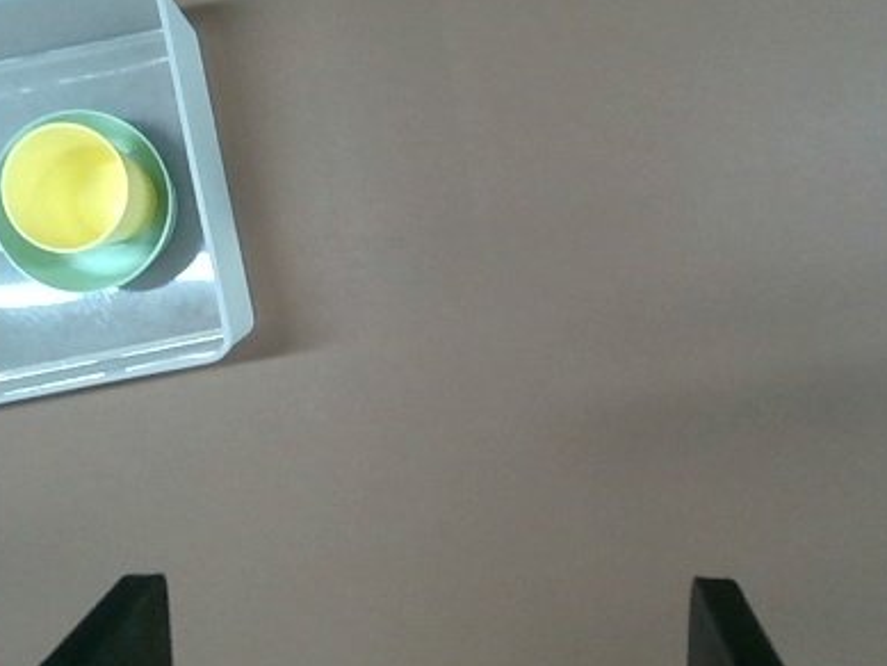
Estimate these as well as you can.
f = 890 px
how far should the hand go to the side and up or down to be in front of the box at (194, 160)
Shift it 16.3 centimeters to the left and 11.1 centimeters up.
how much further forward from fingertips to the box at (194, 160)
That'd be 36.9 centimeters.
